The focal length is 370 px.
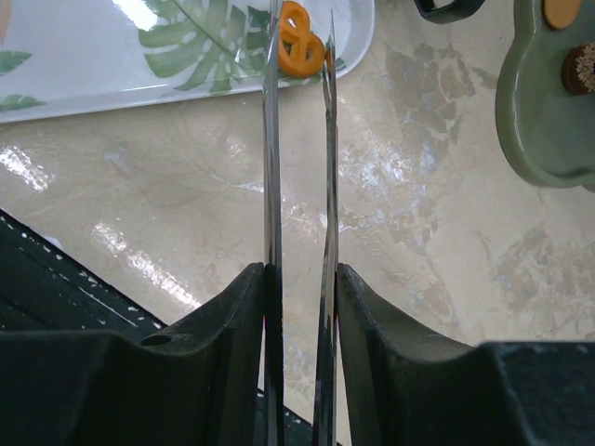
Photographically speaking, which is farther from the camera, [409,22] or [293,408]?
[293,408]

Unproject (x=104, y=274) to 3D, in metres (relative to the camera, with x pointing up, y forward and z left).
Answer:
(-0.031, 0.248, 0.137)

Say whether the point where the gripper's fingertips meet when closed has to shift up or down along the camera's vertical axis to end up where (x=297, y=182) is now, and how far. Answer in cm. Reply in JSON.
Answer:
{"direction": "up", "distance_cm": 5.3}

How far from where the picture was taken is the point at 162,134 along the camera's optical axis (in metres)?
0.243

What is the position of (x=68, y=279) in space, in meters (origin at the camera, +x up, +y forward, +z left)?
(-0.033, 0.239, 0.156)

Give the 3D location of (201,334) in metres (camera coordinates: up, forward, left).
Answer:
(-0.023, 0.079, 0.022)

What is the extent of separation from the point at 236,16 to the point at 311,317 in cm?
23.0

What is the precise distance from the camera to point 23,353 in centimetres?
3.3

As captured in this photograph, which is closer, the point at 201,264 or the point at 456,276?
the point at 201,264

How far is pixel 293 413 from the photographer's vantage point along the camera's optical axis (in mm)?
318

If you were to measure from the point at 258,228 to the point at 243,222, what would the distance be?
0.013 meters

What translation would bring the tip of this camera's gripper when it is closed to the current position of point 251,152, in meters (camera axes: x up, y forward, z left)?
(0.073, 0.115, 0.037)

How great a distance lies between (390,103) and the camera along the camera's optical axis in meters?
0.291

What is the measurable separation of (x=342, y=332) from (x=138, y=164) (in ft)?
0.629

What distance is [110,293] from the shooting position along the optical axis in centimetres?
25.0

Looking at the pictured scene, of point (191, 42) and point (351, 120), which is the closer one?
point (191, 42)

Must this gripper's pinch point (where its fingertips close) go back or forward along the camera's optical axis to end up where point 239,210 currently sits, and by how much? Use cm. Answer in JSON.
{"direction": "forward", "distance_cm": 12.0}

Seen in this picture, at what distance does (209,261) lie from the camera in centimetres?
27.0

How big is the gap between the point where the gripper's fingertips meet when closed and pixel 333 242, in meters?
0.147

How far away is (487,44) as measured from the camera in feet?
1.014

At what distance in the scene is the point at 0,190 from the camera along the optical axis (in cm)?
22.0

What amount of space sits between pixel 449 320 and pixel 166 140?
299 millimetres

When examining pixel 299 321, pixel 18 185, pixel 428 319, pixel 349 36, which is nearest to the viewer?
pixel 18 185

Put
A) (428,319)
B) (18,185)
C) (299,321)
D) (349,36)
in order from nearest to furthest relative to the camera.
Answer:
(18,185) → (349,36) → (299,321) → (428,319)

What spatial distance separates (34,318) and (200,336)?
22.3cm

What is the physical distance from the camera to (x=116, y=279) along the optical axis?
0.251 meters

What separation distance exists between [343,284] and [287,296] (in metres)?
0.180
